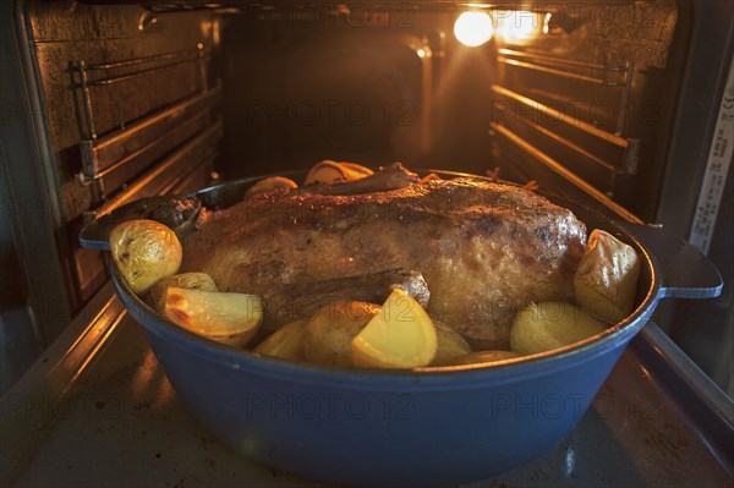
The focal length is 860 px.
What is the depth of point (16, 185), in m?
0.66
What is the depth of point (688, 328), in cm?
72.8
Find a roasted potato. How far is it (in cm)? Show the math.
Pixel: (214, 313)
Opposite edges: (165, 303), (259, 323)
Apparent size = √((259 − 165)² + (323 − 303)²) = 96 px
Real size ≈ 6.0 cm
Distance from the camera = focal length × real size ÷ apparent size = 860 × 6.0 ÷ 96 = 53.8 cm
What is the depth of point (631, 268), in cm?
57.5
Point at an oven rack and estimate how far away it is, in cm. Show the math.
Pixel: (146, 130)
Opposite edges: (78, 175), (209, 58)
Apparent size = √((209 − 78)² + (175 − 58)²) = 176 px
Real size ≈ 16.6 cm
Distance from the camera = focal length × real size ÷ apparent size = 860 × 16.6 ÷ 176 = 81.1 cm
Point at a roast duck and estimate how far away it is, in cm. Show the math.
Pixel: (389, 248)
Opposite edges: (154, 215), (580, 256)
Apparent size = √((580 − 154)² + (256 − 215)²) = 428 px
Real size ≈ 29.4 cm
Distance from the camera = focal length × real size ÷ apparent size = 860 × 29.4 ÷ 428 = 59.1 cm
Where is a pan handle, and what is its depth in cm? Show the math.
Pixel: (678, 264)
Opposite edges: (624, 221), (716, 296)
Apparent size = √((716 − 624)² + (296 − 221)²) = 119 px
Real size ≈ 7.9 cm
Distance from the camera = focal length × real size ÷ apparent size = 860 × 7.9 ÷ 119 = 57.1 cm
